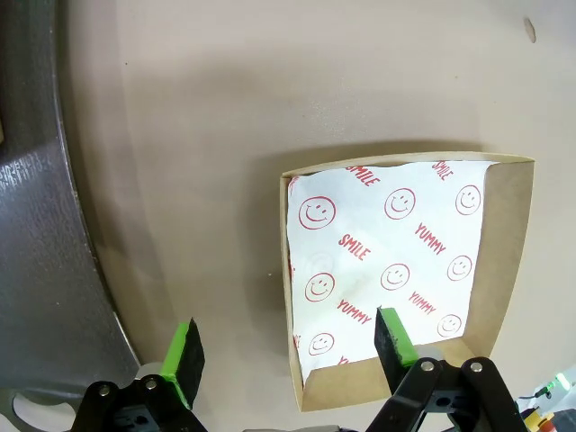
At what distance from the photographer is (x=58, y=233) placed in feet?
0.488

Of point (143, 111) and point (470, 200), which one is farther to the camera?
point (470, 200)

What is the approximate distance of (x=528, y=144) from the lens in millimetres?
159

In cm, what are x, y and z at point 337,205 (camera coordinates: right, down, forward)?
(2.5, -0.7, 16.1)

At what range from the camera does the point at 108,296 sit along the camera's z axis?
16.5 cm

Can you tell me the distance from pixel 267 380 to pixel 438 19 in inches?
9.37

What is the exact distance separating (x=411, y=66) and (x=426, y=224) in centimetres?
8.5

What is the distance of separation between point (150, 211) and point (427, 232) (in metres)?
0.149

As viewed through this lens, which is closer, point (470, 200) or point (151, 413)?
point (151, 413)

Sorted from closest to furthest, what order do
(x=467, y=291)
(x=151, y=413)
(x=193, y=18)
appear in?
(x=151, y=413) < (x=193, y=18) < (x=467, y=291)

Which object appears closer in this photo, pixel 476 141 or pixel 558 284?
pixel 476 141

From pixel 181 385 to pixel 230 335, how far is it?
0.292 ft

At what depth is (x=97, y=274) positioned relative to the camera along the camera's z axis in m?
0.159

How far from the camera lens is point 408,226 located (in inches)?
6.68

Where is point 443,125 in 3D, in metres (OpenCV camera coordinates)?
(0.081, -0.050, 0.152)

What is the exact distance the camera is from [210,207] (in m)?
0.156

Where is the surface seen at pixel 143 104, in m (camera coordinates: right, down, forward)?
(-0.067, -0.054, 0.136)

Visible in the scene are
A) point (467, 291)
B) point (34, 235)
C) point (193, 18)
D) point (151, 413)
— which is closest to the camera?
point (151, 413)

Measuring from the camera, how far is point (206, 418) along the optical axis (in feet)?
0.686

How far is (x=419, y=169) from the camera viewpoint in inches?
6.23

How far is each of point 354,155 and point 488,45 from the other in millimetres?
104

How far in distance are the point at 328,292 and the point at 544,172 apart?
0.164 m

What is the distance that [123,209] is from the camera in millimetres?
152
